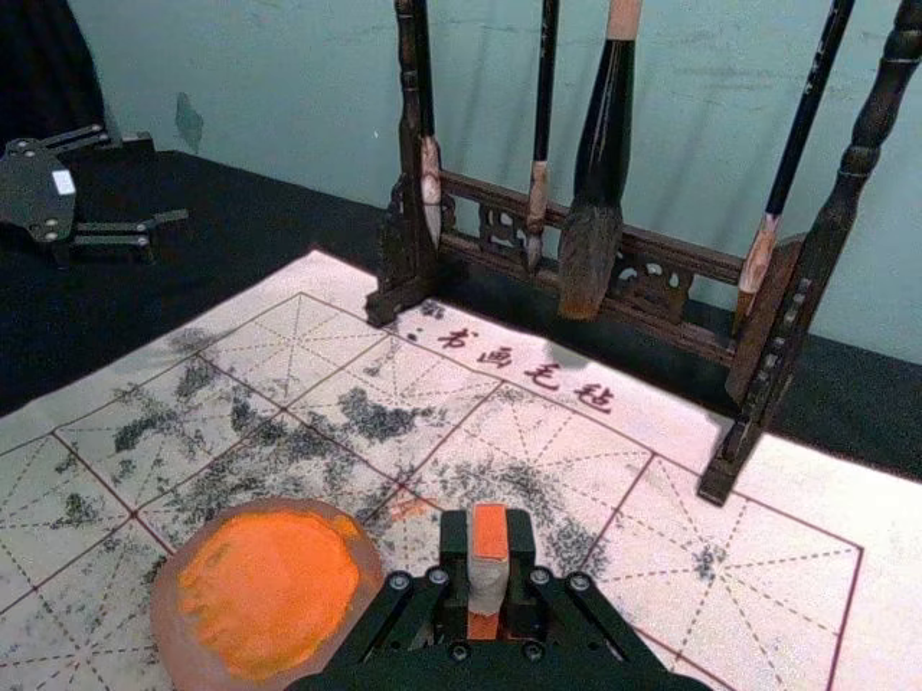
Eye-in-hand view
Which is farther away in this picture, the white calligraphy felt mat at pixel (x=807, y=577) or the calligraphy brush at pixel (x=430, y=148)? the calligraphy brush
